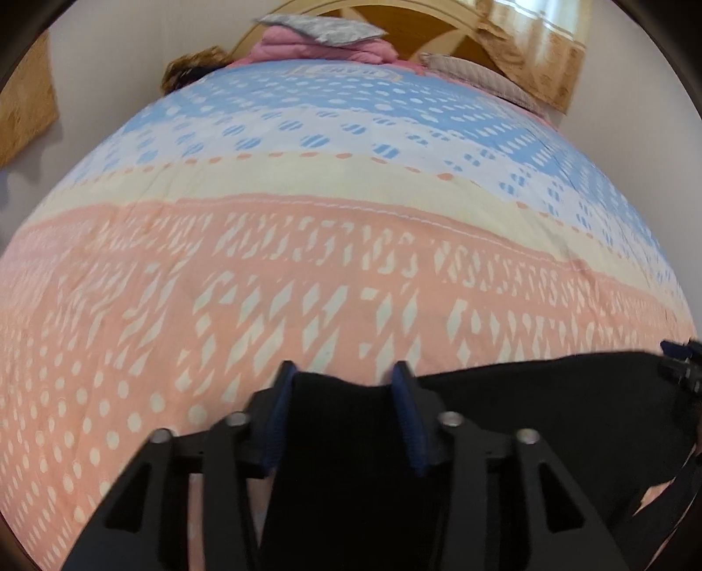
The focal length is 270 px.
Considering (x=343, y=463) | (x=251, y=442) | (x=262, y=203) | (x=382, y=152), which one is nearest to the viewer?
(x=251, y=442)

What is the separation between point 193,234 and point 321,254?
0.094 meters

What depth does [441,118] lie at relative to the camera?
369 mm

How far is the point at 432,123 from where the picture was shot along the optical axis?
33.6 cm

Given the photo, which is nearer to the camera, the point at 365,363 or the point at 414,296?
the point at 365,363

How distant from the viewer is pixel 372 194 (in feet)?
0.662

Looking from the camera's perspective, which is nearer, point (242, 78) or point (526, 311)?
point (526, 311)

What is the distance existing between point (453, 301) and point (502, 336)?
4.0 centimetres

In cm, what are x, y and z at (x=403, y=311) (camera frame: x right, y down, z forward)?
(3.4, 0.7, 14.9)

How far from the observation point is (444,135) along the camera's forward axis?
1.016ft

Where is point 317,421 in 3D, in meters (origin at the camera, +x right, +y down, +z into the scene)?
(-0.011, 0.052, 0.108)

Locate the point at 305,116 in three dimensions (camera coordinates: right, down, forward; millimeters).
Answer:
(-50, -238, 290)

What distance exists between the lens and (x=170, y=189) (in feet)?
0.641

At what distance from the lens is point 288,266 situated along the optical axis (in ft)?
0.518

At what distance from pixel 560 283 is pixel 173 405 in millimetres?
292

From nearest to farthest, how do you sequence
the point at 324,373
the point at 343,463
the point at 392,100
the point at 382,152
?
the point at 343,463 → the point at 324,373 → the point at 382,152 → the point at 392,100

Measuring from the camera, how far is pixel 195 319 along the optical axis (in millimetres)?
131

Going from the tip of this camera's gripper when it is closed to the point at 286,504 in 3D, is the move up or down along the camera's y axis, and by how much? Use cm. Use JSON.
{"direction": "down", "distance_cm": 5.0}

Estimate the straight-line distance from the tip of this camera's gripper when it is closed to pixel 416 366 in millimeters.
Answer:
37

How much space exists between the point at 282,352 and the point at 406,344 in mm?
64

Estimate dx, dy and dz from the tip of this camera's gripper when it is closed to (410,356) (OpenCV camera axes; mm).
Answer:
(35, -6, 4)

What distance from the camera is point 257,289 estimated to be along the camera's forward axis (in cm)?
14.7

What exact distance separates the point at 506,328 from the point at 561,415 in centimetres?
6.9

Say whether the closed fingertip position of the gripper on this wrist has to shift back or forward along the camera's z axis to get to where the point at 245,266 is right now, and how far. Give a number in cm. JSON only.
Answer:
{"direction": "forward", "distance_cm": 2.4}

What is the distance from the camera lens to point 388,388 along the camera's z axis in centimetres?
11.7

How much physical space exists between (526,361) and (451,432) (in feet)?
0.319

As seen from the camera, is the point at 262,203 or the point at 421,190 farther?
the point at 421,190
